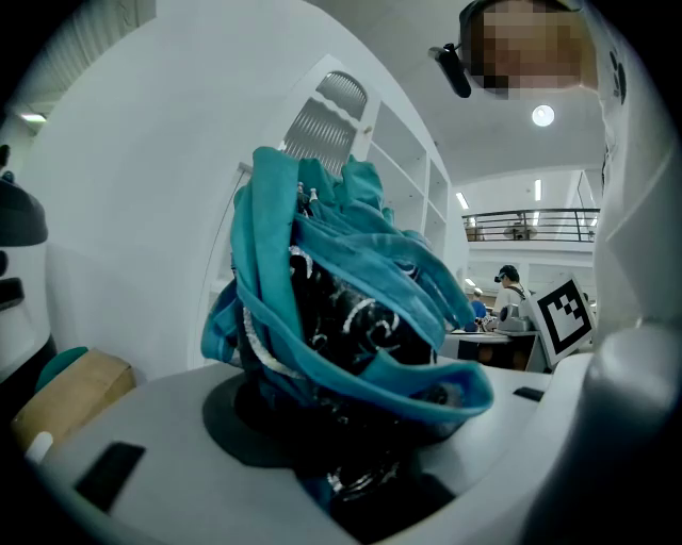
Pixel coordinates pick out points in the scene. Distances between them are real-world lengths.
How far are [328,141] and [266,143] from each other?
0.629 ft

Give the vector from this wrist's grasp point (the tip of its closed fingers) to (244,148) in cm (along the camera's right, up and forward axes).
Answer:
(-23.4, 34.3, 17.9)

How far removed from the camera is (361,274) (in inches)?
3.45

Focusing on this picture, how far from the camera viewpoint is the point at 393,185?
0.748 meters

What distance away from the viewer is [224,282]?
1.035 feet

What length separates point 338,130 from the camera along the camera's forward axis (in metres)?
0.425

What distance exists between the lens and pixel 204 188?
259 millimetres

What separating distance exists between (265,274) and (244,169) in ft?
1.239

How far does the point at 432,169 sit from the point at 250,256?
4.177 feet

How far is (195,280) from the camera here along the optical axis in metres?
0.268

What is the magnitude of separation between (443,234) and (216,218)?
3.758ft

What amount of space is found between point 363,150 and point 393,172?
0.246 m

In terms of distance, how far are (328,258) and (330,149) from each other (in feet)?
1.599

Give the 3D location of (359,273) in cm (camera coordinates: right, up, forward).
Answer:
(1.0, -0.1, 8.8)

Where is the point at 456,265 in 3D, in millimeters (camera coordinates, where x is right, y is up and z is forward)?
(1351, 69, 1648)

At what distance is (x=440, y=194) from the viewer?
3.277 feet

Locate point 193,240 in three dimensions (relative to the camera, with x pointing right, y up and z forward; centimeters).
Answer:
(-30.5, 6.5, 26.1)

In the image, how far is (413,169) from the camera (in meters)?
0.858

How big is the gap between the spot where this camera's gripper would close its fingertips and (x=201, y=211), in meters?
0.383

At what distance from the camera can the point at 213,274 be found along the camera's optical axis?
30.3 cm
